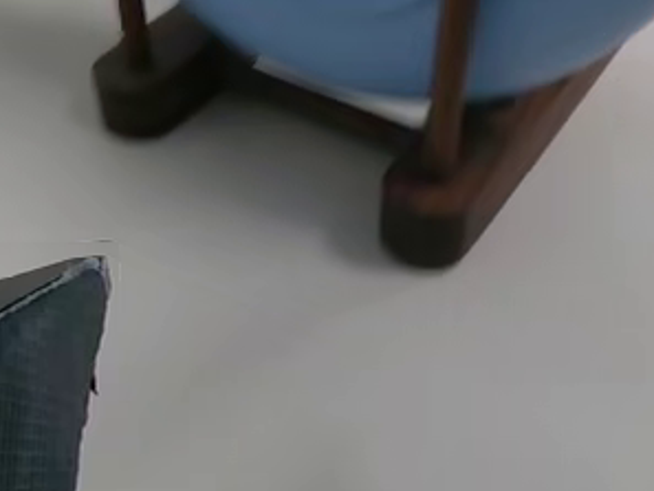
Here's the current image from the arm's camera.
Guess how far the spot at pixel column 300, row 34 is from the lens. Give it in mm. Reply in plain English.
220 mm or so.

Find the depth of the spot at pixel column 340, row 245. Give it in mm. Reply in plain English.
223 mm, roughly.

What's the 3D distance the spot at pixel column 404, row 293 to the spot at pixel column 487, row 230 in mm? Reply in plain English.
Around 33 mm.

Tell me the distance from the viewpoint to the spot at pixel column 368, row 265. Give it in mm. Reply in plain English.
Around 218 mm.

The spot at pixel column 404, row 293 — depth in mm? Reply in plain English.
It's about 212 mm away.

